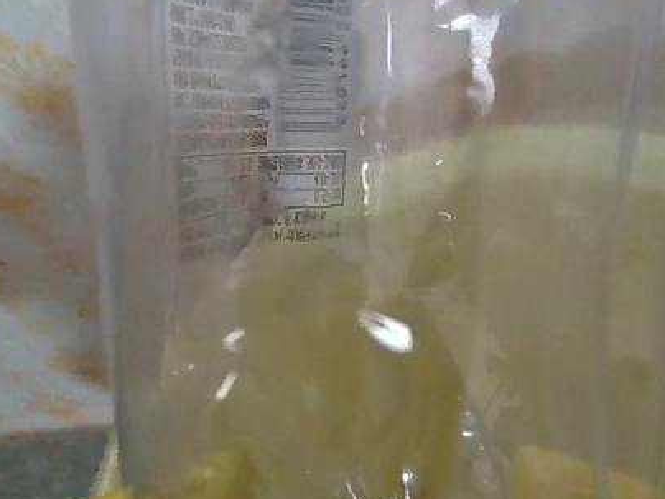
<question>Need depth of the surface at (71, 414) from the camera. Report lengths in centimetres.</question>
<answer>The camera is 61.4 cm from the surface at (71, 414).</answer>
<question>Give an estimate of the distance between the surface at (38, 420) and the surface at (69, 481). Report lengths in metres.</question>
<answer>My estimate is 0.073 m.</answer>
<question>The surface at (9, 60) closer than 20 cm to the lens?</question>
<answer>No.</answer>
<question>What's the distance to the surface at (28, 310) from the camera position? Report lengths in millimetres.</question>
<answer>483 mm, roughly.</answer>
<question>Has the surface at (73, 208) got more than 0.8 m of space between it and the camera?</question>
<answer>No.</answer>
